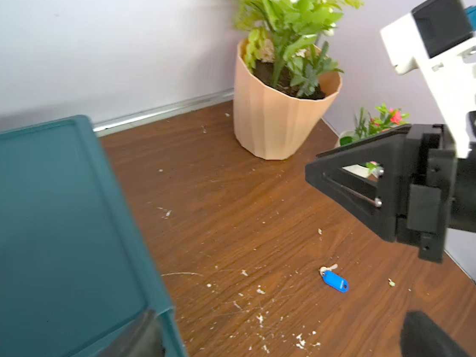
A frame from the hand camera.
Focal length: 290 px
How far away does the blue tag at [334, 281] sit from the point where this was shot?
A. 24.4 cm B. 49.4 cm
B.

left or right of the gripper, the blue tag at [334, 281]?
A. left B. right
B.

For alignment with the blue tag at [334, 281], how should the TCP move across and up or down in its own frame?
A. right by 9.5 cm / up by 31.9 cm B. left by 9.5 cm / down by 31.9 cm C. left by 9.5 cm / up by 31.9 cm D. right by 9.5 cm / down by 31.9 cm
D.

